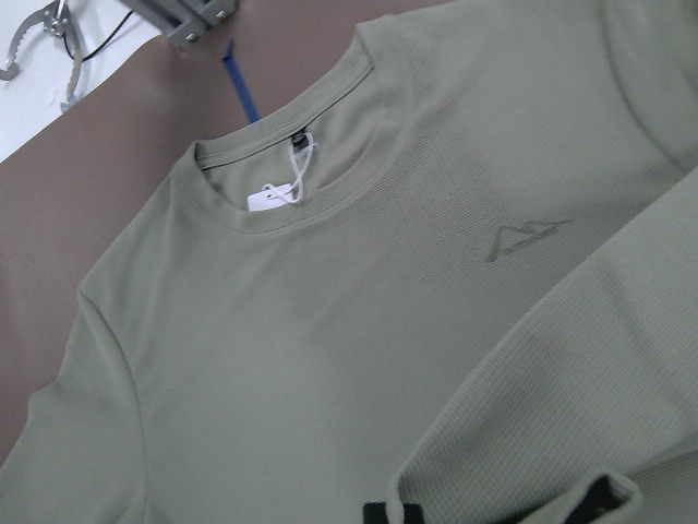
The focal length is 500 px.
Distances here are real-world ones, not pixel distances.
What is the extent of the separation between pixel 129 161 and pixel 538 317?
381mm

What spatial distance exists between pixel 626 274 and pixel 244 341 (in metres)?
0.272

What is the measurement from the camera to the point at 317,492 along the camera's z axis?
35.7 cm

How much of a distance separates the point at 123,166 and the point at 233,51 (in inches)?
5.59

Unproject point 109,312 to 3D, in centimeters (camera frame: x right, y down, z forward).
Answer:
(-21.1, 4.6, 44.3)

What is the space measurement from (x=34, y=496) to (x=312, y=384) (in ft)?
0.985

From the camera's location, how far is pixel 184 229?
0.422 meters

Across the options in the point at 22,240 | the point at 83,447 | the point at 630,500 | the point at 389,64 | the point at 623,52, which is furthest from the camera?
the point at 22,240

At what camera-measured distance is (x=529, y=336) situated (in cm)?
20.5

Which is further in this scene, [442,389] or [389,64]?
[389,64]

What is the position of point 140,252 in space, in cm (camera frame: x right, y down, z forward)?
(-18.2, -0.7, 43.6)

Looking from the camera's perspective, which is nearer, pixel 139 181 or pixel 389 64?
pixel 389 64

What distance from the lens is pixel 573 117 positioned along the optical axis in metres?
0.320

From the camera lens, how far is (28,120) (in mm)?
654

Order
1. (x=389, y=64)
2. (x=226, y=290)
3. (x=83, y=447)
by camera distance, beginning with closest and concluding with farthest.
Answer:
(x=389, y=64) → (x=226, y=290) → (x=83, y=447)

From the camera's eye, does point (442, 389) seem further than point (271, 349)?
No

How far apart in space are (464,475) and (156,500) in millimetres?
324

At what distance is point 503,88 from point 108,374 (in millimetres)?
392

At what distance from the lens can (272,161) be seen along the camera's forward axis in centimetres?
39.8

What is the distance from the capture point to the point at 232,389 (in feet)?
1.287

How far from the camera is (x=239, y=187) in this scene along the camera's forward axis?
0.407m

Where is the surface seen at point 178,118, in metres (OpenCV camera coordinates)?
(-0.148, -0.122, 0.433)

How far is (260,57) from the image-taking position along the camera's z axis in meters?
0.410
